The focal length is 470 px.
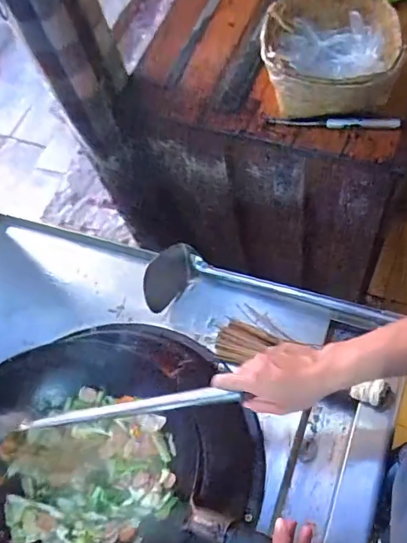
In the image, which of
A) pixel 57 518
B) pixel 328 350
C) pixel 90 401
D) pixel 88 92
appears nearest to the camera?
pixel 328 350

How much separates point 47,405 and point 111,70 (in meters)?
0.606

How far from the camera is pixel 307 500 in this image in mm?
705

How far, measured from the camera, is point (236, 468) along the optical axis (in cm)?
69.4

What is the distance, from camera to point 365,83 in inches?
29.28

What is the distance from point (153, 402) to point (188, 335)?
268mm

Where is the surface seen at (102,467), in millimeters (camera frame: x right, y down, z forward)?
(-153, 314, 737)

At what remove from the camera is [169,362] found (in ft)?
2.463

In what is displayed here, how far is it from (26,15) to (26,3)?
15mm

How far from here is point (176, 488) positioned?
65.3 centimetres

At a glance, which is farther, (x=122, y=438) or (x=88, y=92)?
(x=88, y=92)

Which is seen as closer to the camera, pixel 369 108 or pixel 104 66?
pixel 369 108

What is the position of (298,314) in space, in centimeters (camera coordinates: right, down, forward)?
(17.3, 8.1, 81.3)

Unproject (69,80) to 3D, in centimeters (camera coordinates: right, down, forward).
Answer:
(-20.6, -30.3, 86.3)

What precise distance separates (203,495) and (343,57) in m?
0.792

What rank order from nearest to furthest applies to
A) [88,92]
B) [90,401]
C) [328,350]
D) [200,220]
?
[328,350], [90,401], [88,92], [200,220]

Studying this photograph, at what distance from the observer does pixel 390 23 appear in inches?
32.24

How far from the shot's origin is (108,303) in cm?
91.7

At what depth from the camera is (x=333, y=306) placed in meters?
0.755

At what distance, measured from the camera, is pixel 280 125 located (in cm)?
84.7

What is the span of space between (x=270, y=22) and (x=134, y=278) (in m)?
0.509

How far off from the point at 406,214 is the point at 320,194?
795 mm

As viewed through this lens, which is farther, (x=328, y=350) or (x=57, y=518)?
(x=57, y=518)
